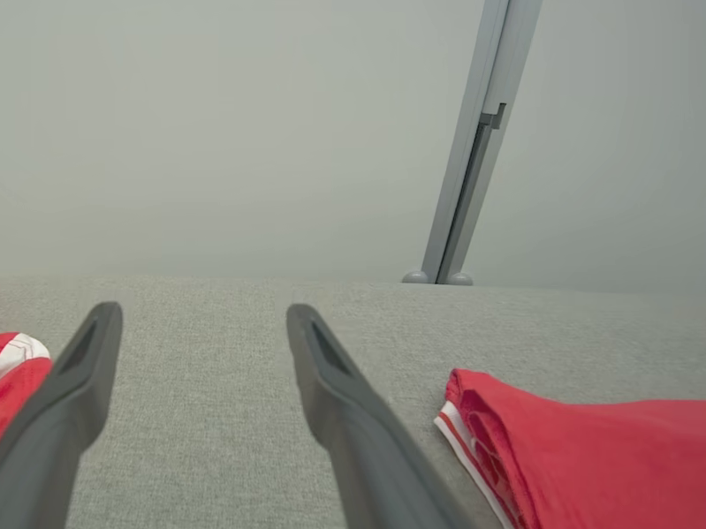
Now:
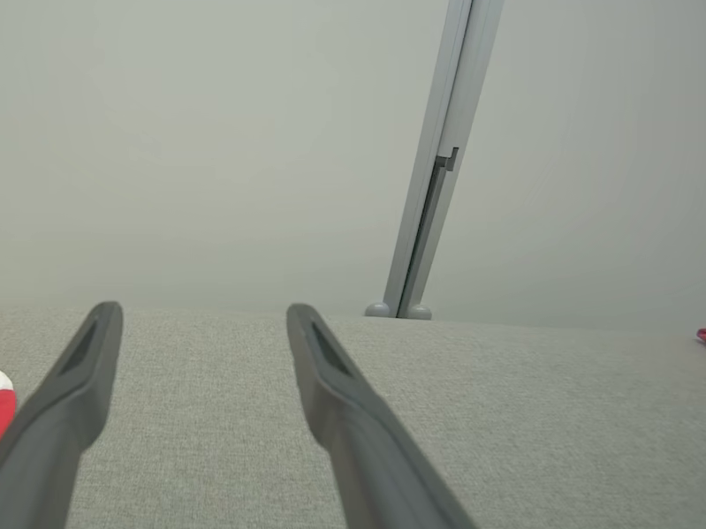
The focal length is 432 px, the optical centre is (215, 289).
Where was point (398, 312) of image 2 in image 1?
[438, 279]
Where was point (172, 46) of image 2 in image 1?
[198, 2]
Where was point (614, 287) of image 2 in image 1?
[670, 252]
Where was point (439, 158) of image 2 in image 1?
[484, 116]
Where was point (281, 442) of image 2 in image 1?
hidden
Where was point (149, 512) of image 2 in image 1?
[197, 481]
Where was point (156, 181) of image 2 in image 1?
[183, 148]
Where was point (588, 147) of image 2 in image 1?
[647, 100]
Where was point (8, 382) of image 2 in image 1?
[44, 351]
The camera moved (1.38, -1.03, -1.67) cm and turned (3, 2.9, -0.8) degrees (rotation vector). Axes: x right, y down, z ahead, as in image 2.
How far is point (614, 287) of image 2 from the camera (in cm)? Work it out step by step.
Same point in image 1: (670, 252)
Lens distortion: too large to triangulate
Depth by eye ≈ 69.6 cm
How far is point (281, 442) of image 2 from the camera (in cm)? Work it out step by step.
Same point in image 1: hidden, so can't triangulate
Depth by eye ≈ 27.5 cm
